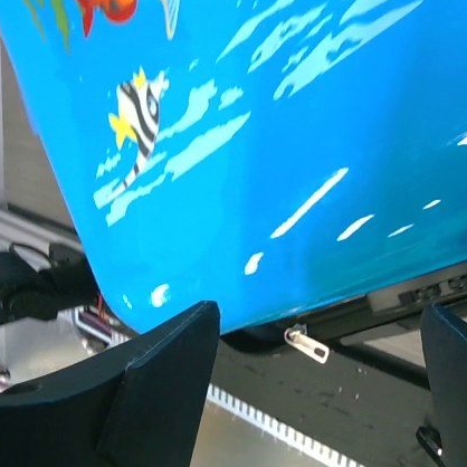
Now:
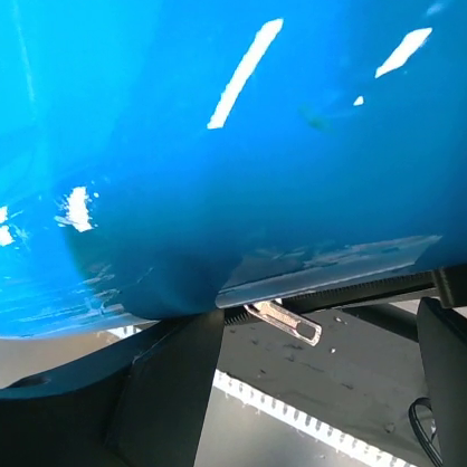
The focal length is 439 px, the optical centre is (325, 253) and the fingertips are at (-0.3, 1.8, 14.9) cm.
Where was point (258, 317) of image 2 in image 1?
[292, 346]
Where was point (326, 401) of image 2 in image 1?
[352, 440]
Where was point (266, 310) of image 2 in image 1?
[297, 339]
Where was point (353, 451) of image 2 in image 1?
out of view
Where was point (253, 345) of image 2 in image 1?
[296, 394]
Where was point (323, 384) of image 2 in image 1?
[350, 425]
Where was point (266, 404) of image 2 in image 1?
[306, 446]
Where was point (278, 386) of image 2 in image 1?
[315, 428]
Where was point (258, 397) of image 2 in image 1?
[300, 439]
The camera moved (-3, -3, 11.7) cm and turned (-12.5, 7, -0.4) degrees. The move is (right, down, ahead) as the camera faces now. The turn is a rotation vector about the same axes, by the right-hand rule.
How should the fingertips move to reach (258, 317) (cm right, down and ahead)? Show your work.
In image 1: (292, 346)
Lens distortion: small
Corrected for the turn = (292, 346) rotated by (12.5, -7, 0.4) degrees = (238, 249)
Shift in y = 249 - 317 = -68 px
Pixels from centre = 249 - 253 = -4 px
Depth = (focal length × move down - pixels from centre × move ahead) / shift = (439 × (-3) - (-4) × 11.7) / (-68) = (-1317 - (-46.8)) / (-68) = -1270.2 / (-68) = 18.7 cm
Right of the camera = (x - centre x) × depth / focal length = (258 - 325) × 18.7 / 439 = -2.9 cm
Down from the camera = (y - centre y) × depth / focal length = (317 - 253) × 18.7 / 439 = 2.7 cm
Offset = (right, down, depth) - fingertips = (-2.9, 2.7, 18.7) - (-0.3, 1.8, 14.9) = (-2.6, 0.9, 3.8) cm
Between the fingers? no
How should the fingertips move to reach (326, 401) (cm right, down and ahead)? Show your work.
In image 1: (352, 440)
Lens distortion: small
Corrected for the turn = (352, 440) rotated by (12.5, -7, 0.4) degrees = (297, 335)
Shift in y = 335 - 401 = -66 px
Pixels from centre = 335 - 253 = 82 px
Depth = (focal length × move down - pixels from centre × move ahead) / shift = (439 × (-3) - 82 × 11.7) / (-66) = (-1317 - 959.4) / (-66) = -2276.4 / (-66) = 34.5 cm
Right of the camera = (x - centre x) × depth / focal length = (326 - 325) × 34.5 / 439 = 0.1 cm
Down from the camera = (y - centre y) × depth / focal length = (401 - 253) × 34.5 / 439 = 11.6 cm
Offset = (right, down, depth) - fingertips = (0.1, 11.6, 34.5) - (-0.3, 1.8, 14.9) = (0.4, 9.8, 19.6) cm
Between the fingers? no
